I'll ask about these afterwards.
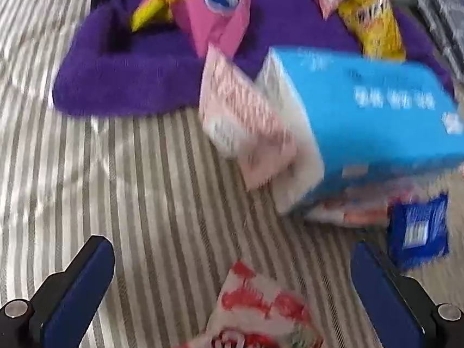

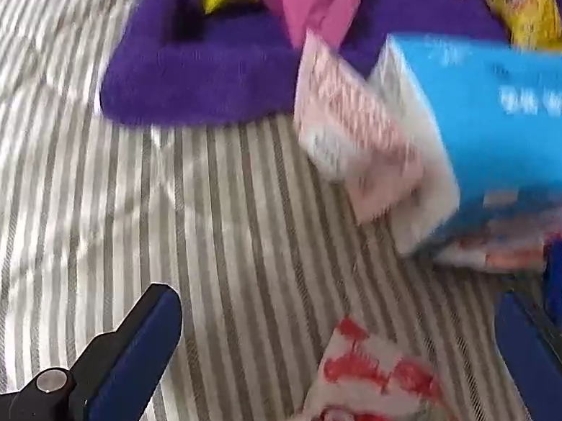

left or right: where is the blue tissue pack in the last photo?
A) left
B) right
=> B) right
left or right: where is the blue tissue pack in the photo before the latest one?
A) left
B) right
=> B) right
